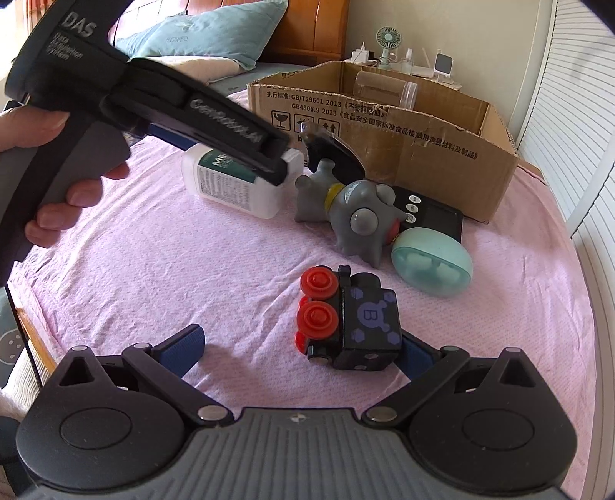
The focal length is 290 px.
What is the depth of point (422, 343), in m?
0.11
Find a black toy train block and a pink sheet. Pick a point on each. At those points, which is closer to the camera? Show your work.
Black toy train block: pixel (349, 327), depth ≈ 12.7 cm
Pink sheet: pixel (158, 259), depth ≈ 18.9 cm
Depths: 12.7 < 18.9
Closer: black toy train block
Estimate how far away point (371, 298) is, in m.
0.14
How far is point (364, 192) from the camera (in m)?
0.17
